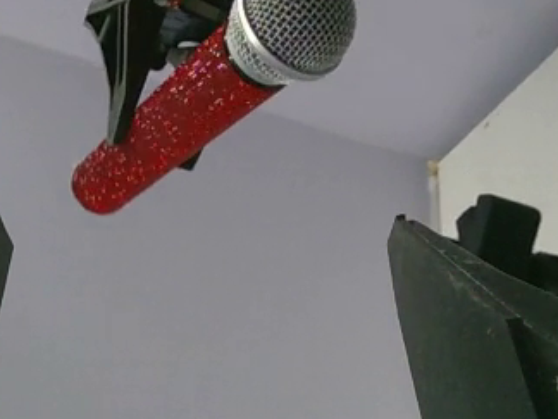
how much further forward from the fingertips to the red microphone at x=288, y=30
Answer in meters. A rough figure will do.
Looks like 0.12 m.
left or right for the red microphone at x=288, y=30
Right, no doubt.
